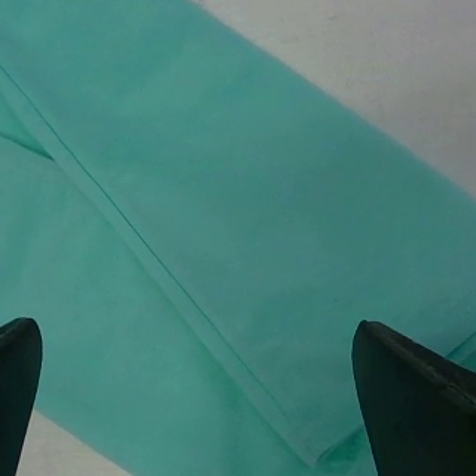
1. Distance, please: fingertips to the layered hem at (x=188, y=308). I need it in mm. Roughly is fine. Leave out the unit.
135
